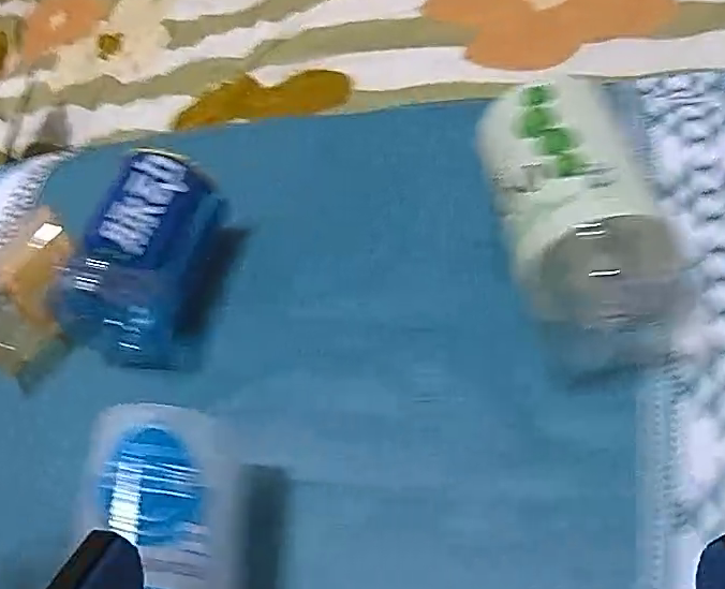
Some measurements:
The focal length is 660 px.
### How far away does pixel column 458, row 543 sit from the point where this was shot (inches)?
8.6 in.

### Is pixel column 122, row 350 or pixel column 350, row 3 the nearer one?
Pixel column 122, row 350.

### Tell me the distance from the viewpoint to pixel column 307, row 574. [inches]
8.9 in.

